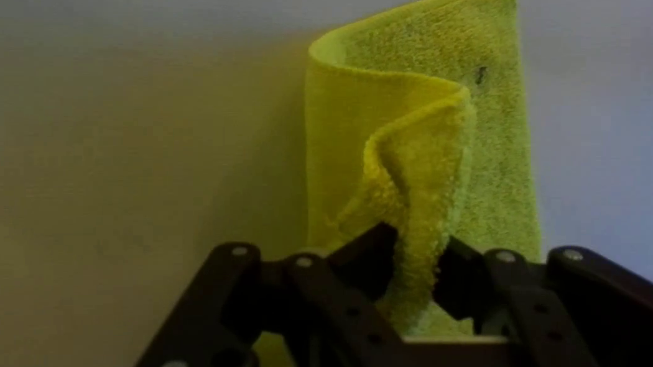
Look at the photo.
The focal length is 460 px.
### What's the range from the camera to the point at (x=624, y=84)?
296 mm

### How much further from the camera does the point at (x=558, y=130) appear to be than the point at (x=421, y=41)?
66 mm

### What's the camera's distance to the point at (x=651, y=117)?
313 mm

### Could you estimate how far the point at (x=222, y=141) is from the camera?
191 mm

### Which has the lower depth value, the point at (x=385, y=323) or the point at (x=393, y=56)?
The point at (x=385, y=323)

